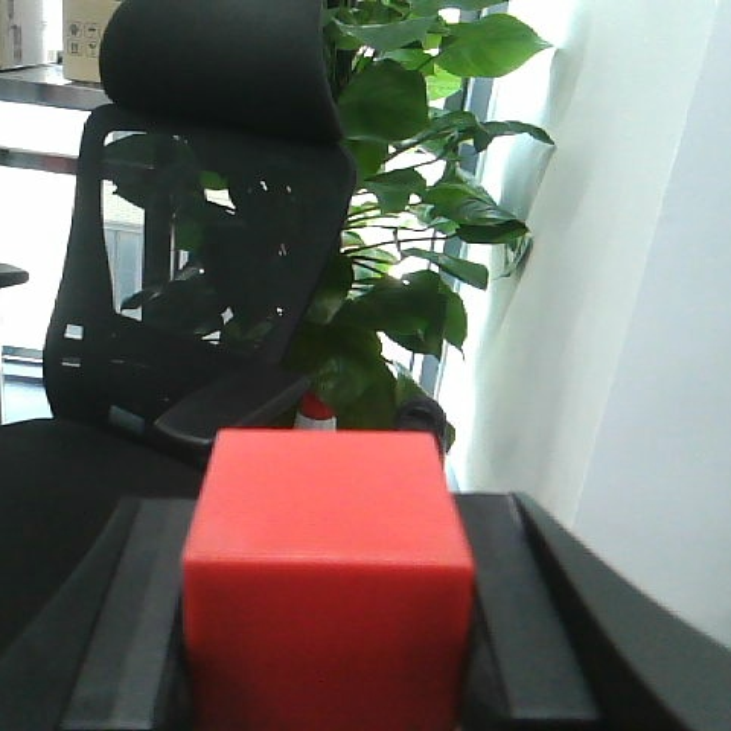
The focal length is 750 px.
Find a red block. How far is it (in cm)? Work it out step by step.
Location: (331, 567)
Opposite edges: (185, 580), (472, 580)
Span in pixels = 472 - 185 = 287 px
True span: about 3.2 cm
Distance = focal length * true span / span in pixels = 750 * 3.2 / 287 = 8.4 cm
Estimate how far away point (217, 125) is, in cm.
117.2
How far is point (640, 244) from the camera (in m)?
1.038
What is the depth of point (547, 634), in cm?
8.3
